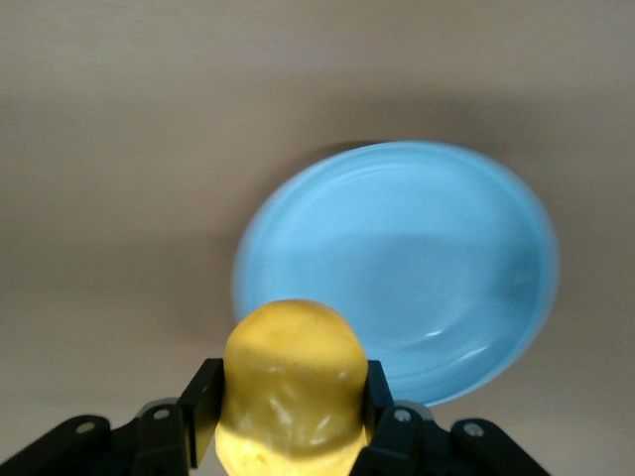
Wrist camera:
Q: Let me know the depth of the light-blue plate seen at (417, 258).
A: 0.258 m
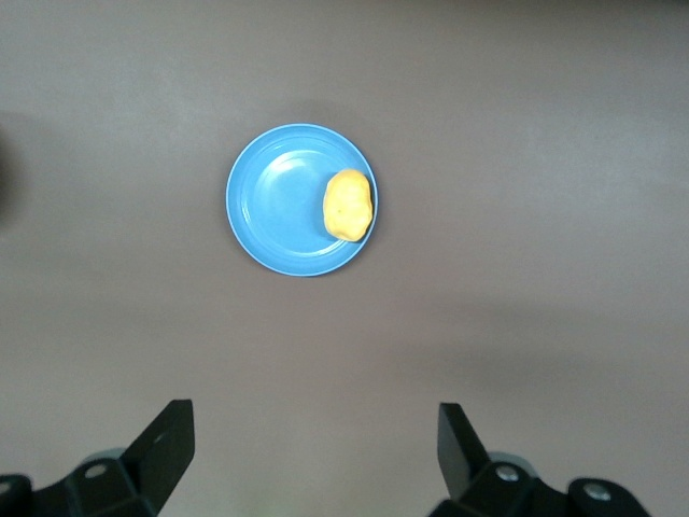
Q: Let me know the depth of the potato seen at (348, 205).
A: 0.521 m
